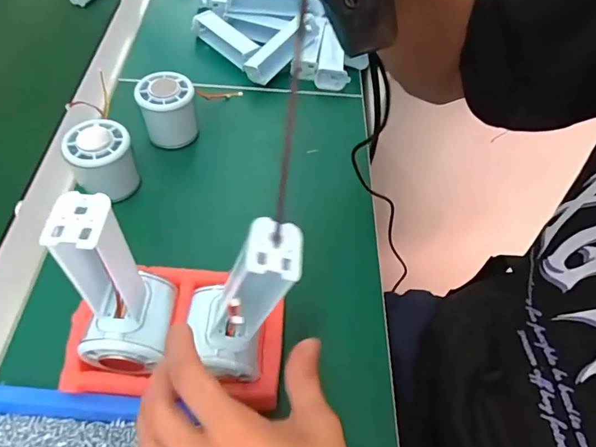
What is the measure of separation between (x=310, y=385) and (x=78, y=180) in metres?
0.31

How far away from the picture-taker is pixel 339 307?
520mm

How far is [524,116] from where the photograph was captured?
31.2 centimetres

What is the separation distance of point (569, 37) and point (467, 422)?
29.2 cm

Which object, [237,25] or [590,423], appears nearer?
[590,423]

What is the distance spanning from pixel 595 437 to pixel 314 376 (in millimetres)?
182

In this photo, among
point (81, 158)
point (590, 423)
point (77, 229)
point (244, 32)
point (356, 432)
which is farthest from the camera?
point (244, 32)

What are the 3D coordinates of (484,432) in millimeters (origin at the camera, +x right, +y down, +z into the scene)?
(147, 165, 345)

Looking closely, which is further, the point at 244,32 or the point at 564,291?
the point at 244,32

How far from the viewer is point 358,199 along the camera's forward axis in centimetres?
55.8

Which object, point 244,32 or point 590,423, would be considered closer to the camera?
point 590,423

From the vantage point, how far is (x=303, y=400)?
0.765 ft

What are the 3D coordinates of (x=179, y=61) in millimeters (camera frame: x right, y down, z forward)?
(-174, -238, 641)

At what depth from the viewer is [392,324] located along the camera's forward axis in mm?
512

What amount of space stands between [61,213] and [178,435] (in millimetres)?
123

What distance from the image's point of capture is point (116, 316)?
0.916ft

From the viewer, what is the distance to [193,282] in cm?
33.0

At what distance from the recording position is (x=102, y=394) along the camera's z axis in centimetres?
28.9

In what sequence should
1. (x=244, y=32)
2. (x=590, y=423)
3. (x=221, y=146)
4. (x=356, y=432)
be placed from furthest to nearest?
(x=244, y=32) → (x=221, y=146) → (x=356, y=432) → (x=590, y=423)

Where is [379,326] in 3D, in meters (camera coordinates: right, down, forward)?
(0.095, 0.120, 0.509)

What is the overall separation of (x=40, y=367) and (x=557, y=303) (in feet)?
1.25

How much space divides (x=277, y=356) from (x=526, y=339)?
176mm

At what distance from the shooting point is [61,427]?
0.29 meters
